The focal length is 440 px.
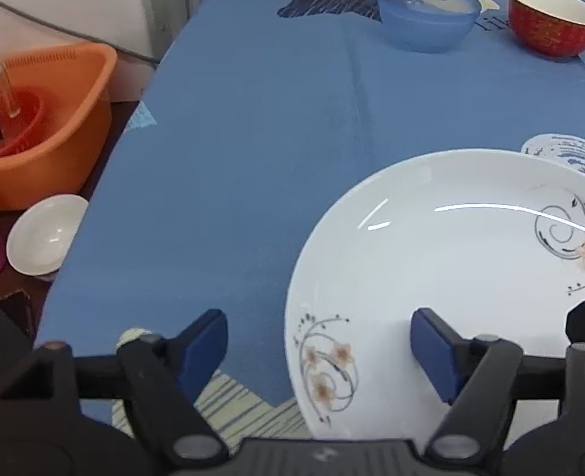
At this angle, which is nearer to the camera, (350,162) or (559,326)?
(559,326)

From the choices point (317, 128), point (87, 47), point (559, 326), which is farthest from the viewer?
point (87, 47)

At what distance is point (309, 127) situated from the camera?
29.7 cm

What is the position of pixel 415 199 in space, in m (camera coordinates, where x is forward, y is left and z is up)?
(0.184, -0.053, 0.016)

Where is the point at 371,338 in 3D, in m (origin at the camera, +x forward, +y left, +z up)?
(0.160, -0.029, -0.037)

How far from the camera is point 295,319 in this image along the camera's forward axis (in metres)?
0.145

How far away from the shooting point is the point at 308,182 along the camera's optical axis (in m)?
0.262

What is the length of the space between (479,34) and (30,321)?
56.5 cm

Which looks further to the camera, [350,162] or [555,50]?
[555,50]

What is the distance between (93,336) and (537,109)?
0.352 m

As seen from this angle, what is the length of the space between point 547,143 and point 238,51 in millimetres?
279

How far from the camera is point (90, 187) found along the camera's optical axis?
0.521 m

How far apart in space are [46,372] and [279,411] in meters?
0.113

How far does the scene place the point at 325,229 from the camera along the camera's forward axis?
16.6 centimetres

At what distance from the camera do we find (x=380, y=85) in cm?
33.1

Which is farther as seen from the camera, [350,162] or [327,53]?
[327,53]

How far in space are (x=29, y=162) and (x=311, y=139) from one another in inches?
13.11

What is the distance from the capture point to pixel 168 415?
71 mm

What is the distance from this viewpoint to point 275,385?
185mm

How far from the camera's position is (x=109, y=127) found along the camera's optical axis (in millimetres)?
595

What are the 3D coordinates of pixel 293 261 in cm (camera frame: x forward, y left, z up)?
(22.7, -0.1, -1.2)

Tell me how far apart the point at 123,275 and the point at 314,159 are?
136mm

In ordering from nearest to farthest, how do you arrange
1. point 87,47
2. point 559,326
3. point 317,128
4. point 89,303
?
point 559,326
point 89,303
point 317,128
point 87,47
